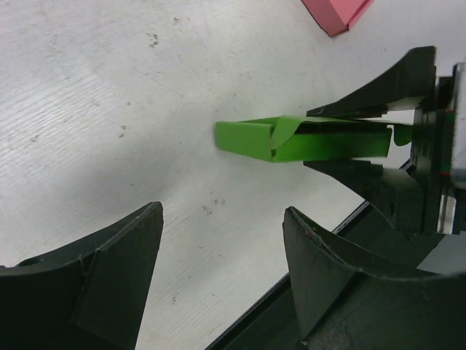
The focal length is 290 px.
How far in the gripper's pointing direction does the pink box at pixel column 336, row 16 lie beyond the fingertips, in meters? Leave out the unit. 0.224
